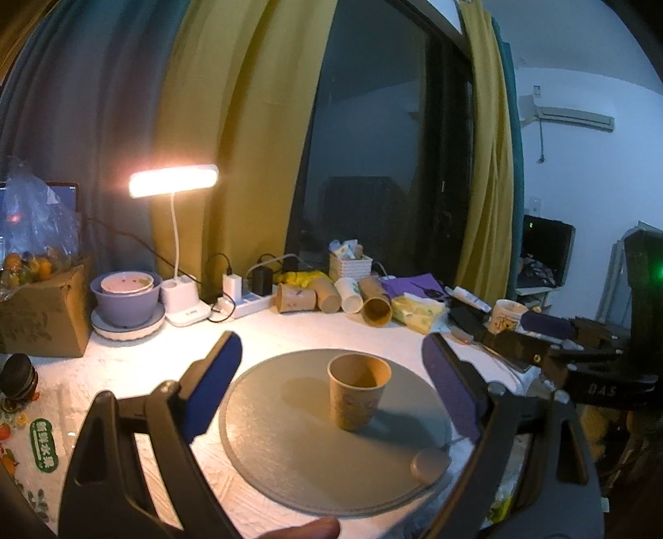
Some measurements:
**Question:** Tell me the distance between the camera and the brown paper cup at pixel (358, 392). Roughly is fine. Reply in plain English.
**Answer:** Close to 24 centimetres.

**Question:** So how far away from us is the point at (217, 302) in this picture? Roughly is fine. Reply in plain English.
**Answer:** 56 centimetres, roughly.

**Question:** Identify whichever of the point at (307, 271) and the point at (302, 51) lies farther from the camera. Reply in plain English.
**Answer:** The point at (307, 271) sits farther back.

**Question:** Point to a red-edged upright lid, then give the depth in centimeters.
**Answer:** I can't spot any red-edged upright lid.

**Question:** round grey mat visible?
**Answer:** yes

